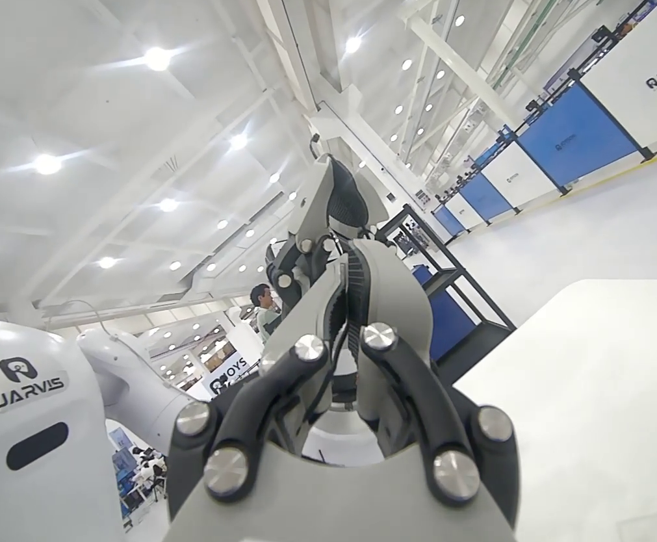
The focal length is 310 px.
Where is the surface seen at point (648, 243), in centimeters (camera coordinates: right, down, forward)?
(208.6, -17.7, 193.1)

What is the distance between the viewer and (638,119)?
8.955ft

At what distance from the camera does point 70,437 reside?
1.037ft

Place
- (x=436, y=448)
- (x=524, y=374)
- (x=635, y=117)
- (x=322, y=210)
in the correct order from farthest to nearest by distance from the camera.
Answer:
(x=635, y=117), (x=524, y=374), (x=322, y=210), (x=436, y=448)

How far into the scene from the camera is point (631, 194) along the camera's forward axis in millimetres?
2677

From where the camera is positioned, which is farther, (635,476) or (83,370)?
(83,370)

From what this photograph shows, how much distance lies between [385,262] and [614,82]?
4024 millimetres

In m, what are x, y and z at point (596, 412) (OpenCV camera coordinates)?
(0.339, 0.179, 0.380)

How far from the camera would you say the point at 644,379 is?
1.194 ft

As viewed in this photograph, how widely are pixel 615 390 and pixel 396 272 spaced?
471mm

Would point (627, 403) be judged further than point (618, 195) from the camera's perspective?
No

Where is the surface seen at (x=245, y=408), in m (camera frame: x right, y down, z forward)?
(-0.019, 0.032, 0.072)

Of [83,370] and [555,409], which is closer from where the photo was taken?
[83,370]

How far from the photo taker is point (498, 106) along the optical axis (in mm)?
3812

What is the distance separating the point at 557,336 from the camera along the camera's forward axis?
575mm

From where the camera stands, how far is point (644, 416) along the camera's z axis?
0.326 m

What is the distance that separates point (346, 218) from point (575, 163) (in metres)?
4.376

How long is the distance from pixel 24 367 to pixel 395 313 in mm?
403

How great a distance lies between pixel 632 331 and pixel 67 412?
2.442 feet

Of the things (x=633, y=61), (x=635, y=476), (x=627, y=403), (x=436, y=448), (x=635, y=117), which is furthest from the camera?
(x=635, y=117)

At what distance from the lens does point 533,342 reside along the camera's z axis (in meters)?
0.616

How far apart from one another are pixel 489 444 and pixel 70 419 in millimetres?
423

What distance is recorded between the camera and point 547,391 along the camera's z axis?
1.565ft
